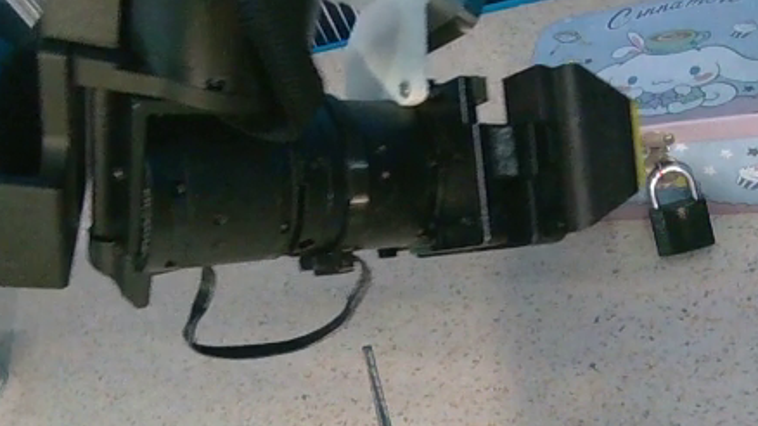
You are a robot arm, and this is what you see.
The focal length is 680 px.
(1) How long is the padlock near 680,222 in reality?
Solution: 53 millimeters
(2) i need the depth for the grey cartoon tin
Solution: 372 millimeters
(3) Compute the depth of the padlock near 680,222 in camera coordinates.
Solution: 386 millimeters
